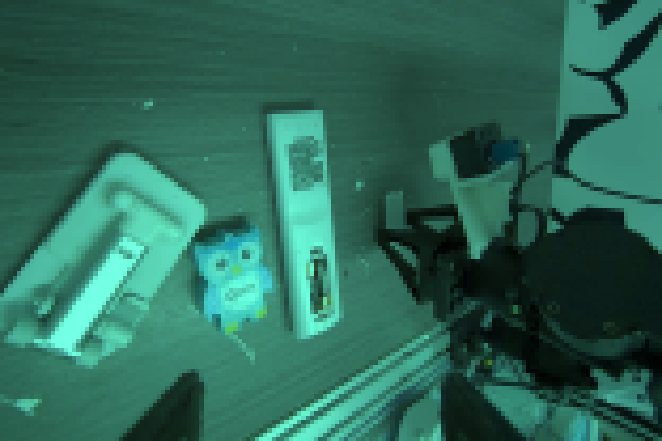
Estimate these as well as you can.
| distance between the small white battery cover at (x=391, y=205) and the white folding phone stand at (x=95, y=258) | 11 in |
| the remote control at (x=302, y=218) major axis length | 7 in |
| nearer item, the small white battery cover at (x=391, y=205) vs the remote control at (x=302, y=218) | the remote control |
